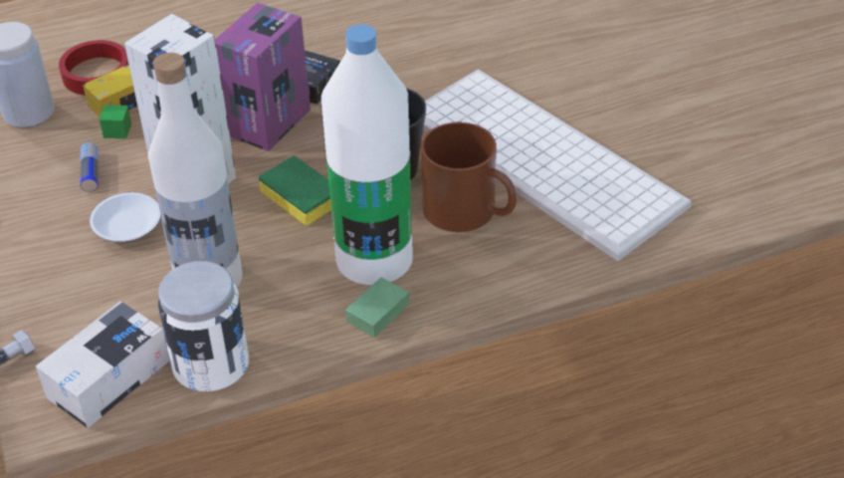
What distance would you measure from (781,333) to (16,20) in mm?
1508

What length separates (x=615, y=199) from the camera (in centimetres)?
154.8

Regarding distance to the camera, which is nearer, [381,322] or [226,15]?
[381,322]

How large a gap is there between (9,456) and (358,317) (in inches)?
15.07

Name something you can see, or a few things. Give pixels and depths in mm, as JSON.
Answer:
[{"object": "keyboard", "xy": [561, 166], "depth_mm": 1592}, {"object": "bottle", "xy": [368, 162], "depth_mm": 1353}]

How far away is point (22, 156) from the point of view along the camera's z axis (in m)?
1.649

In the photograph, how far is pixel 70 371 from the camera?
1326mm

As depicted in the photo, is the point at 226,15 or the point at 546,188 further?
the point at 226,15

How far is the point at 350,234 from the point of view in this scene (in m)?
1.432

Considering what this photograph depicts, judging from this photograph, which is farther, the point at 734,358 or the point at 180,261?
the point at 734,358

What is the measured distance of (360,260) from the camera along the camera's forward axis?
1.454 metres

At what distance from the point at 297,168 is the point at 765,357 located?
1239 mm

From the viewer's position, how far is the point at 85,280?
1492 millimetres

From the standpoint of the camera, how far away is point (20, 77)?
1631mm

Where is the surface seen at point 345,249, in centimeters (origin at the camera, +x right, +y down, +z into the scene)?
(-8.4, 1.2, 145.5)

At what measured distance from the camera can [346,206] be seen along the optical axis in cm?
140.5

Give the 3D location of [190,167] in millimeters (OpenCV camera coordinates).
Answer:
(-234, -72, 1334)

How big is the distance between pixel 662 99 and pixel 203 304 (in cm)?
71.4
